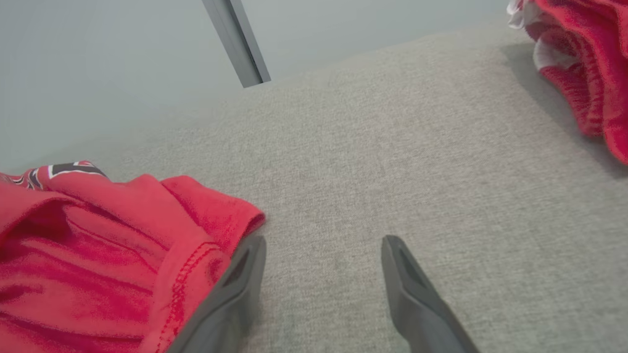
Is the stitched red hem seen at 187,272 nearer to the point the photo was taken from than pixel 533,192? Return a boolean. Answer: true
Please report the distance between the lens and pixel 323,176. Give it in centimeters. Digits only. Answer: 17.8
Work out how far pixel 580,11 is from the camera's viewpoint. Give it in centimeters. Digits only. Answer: 15.2
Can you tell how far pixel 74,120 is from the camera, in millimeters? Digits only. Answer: 740
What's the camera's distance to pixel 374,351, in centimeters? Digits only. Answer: 10.2
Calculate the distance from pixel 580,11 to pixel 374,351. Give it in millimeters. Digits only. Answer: 186
